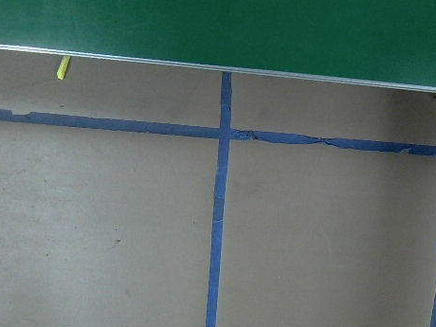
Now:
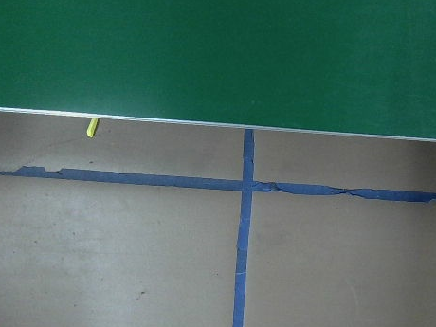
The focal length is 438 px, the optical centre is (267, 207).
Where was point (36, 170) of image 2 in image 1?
[3, 113]
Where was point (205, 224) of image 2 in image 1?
[181, 171]
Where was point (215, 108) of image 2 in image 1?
[196, 48]
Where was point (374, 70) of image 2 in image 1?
[355, 15]
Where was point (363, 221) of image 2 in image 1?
[337, 170]
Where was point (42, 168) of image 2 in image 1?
[9, 111]
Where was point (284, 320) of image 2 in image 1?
[260, 267]
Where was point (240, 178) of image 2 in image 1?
[217, 126]
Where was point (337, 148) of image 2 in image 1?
[314, 97]
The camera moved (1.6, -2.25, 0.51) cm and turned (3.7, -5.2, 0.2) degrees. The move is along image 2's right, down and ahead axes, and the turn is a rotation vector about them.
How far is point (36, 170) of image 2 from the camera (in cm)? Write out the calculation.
Match in image 1: (3, 113)
Lens distortion: small
Without the rotation = (3, 113) rotated by (-3.7, 5.2, -0.2) degrees = (57, 147)
Parallax in y = 147 − 170 = -23 px
Pixels from centre = 147 − 207 = -60 px
Depth = (focal length × move down − pixels from centre × move ahead) ÷ parallax = (438 × (-2.25) − (-60) × 0.51) ÷ (-23) = (-985.5 − (-30.6)) ÷ (-23) = -954.9 ÷ (-23) = 41.5 cm
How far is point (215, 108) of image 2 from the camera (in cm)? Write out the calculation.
Match in image 1: (196, 48)
Lens distortion: small
Without the rotation = (196, 48) rotated by (-3.7, 5.2, -0.2) degrees = (237, 81)
Parallax in y = 81 − 108 = -27 px
Pixels from centre = 81 − 207 = -126 px
Depth = (focal length × move down − pixels from centre × move ahead) ÷ parallax = (438 × (-2.25) − (-126) × 0.51) ÷ (-27) = (-985.5 − (-64.26)) ÷ (-27) = -921.24 ÷ (-27) = 34.1 cm
